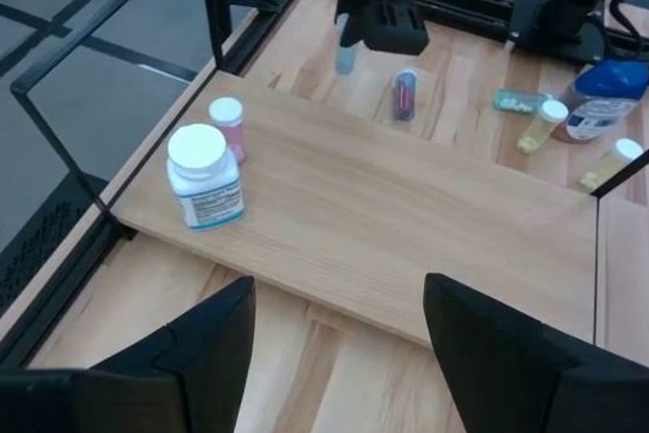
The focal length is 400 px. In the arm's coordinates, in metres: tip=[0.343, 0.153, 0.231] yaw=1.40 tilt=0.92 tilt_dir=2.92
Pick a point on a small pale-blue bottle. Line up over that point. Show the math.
Small pale-blue bottle: pixel (345, 56)
Spot straight below the gripper: (298, 410)
Gap right in the image ≈ 0.051 m
Gap up in the image ≈ 0.373 m
Image right, in the arm's axes = (cos(yaw), sin(yaw)) = (cos(1.40), sin(1.40)) = (0.170, 0.985)
Image up, in the arm's axes = (-sin(yaw), cos(yaw)) = (-0.985, 0.170)
Move = gap right × image right + gap up × image up = 0.051 × (0.170, 0.985) + 0.373 × (-0.985, 0.170) = (-0.359, 0.114) m
New position = tip + move = (0.343, 0.153) + (-0.359, 0.114) = (-0.016, 0.267) m
Length of the move = √((-0.359)² + 0.114²) = 0.377 m
Already lined up (within 0.02 m)? 0.377 ≥ 0.02, so no
